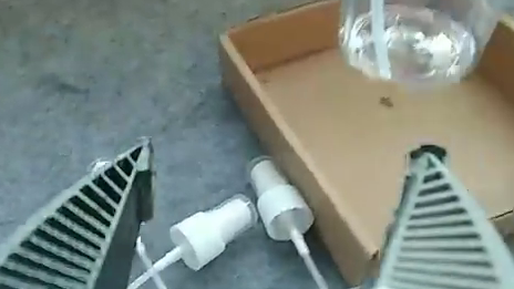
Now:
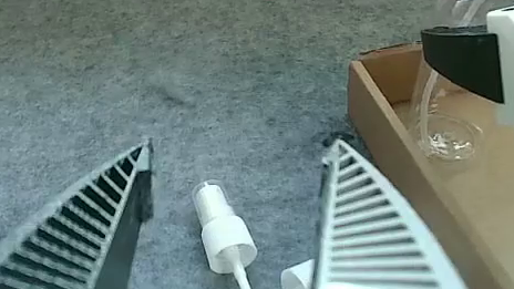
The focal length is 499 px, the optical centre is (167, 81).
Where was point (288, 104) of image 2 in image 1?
[171, 80]
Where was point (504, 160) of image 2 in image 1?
[350, 107]
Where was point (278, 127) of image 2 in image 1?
[163, 103]
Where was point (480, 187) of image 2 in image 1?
[330, 133]
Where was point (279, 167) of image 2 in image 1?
[165, 138]
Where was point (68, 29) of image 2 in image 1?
out of view
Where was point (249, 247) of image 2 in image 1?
hidden
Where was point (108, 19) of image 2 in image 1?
out of view
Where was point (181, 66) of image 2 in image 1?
[71, 54]
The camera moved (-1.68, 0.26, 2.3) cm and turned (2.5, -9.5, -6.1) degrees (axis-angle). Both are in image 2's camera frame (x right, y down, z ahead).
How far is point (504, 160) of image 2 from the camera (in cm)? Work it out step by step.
Match in image 1: (350, 107)
Lens distortion: small
Corrected for the turn = (350, 107) rotated by (-2.5, 9.5, 6.1) degrees = (446, 157)
Shift in x = 446 - 504 = -58 px
Pixels from centre = 446 - 167 = 279 px
Depth = (focal length * move right - pixels from centre * move ahead) / shift = (499 * (-1.68) - 279 * 2.3) / (-58) = (-838.32 - 641.7) / (-58) = -1480.02 / (-58) = 25.5 cm
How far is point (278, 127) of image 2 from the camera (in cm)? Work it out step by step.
Match in image 1: (163, 103)
Lens distortion: small
Corrected for the turn = (163, 103) rotated by (-2.5, 9.5, 6.1) degrees = (243, 129)
Shift in x = 243 - 278 = -35 px
Pixels from centre = 243 - 167 = 76 px
Depth = (focal length * move right - pixels from centre * move ahead) / shift = (499 * (-1.68) - 76 * 2.3) / (-35) = (-838.32 - 174.8) / (-35) = -1013.12 / (-35) = 28.9 cm
